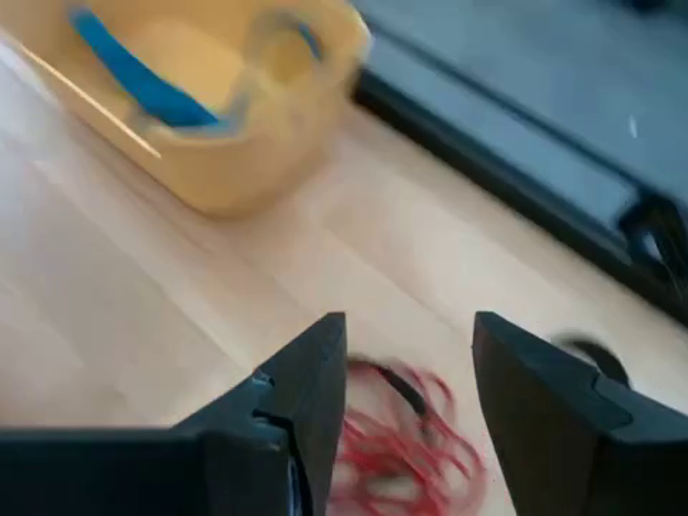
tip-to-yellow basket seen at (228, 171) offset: left 0.081 m, then up 0.012 m, then forward 0.144 m
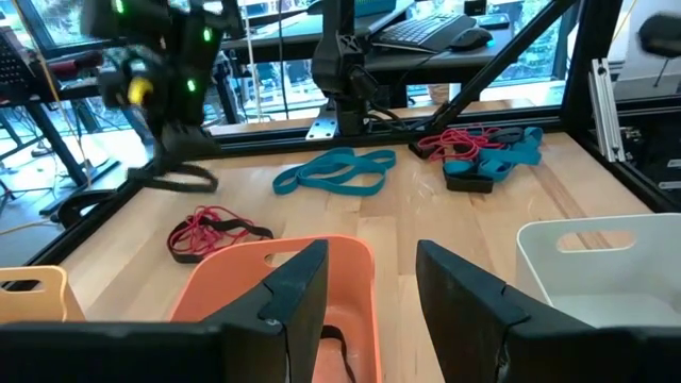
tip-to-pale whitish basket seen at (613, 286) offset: right 0.217 m, then down 0.115 m, then forward 0.148 m
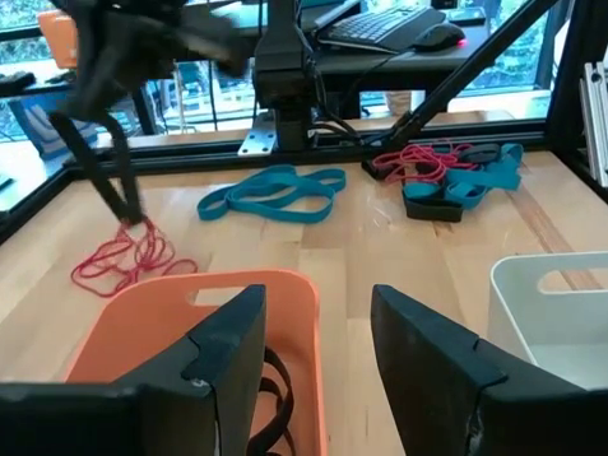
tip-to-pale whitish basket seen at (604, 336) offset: right 0.216 m, then down 0.114 m, then forward 0.150 m
